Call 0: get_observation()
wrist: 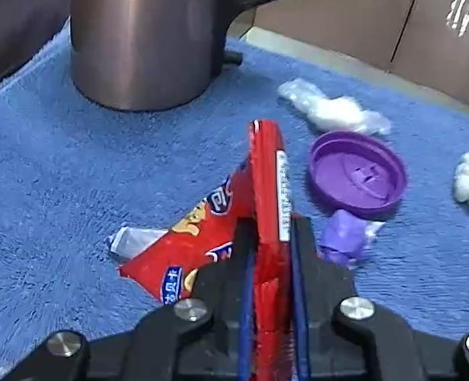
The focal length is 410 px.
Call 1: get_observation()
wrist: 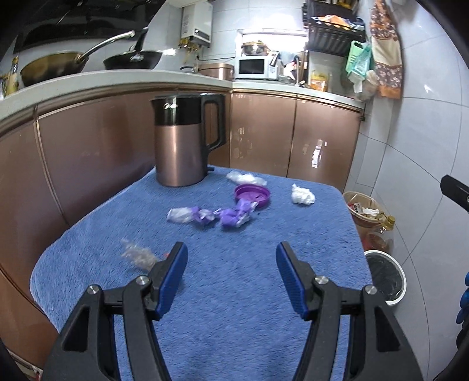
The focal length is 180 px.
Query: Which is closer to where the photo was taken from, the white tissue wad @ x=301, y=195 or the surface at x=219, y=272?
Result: surface at x=219, y=272
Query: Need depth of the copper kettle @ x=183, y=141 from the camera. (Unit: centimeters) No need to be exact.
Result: 42
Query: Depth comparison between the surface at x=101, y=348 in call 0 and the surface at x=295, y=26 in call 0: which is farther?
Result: surface at x=295, y=26 in call 0
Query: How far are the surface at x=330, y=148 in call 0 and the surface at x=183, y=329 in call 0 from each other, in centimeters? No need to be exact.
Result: 29
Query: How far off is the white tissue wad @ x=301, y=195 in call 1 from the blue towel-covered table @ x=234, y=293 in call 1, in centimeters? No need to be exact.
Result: 28
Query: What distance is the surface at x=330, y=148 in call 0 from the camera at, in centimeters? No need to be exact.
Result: 35
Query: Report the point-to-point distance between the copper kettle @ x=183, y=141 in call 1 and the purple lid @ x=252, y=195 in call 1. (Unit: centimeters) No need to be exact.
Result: 22
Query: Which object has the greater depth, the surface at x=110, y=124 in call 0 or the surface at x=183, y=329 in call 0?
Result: surface at x=110, y=124 in call 0
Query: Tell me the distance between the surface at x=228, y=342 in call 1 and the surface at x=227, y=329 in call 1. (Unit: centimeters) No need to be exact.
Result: 2
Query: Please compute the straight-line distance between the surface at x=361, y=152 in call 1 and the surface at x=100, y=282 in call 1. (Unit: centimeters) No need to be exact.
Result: 129
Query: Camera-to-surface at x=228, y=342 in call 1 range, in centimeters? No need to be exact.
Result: 15
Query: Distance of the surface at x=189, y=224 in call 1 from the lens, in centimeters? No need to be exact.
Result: 34
